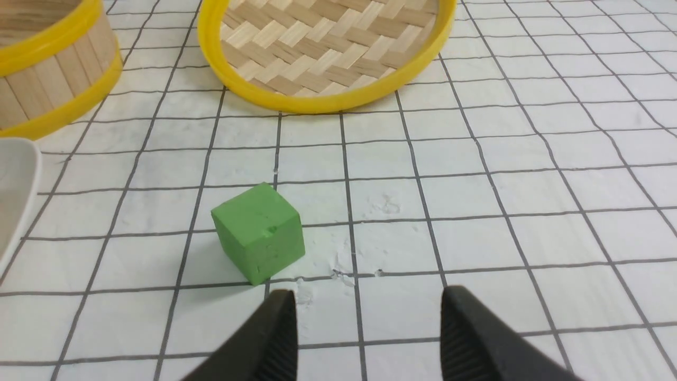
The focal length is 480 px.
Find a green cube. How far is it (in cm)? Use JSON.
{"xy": [257, 220], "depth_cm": 24.3}
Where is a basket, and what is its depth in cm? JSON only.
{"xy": [309, 56], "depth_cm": 41.3}
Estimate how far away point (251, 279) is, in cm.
25.2
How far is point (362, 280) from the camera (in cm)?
25.8
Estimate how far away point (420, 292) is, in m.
0.25
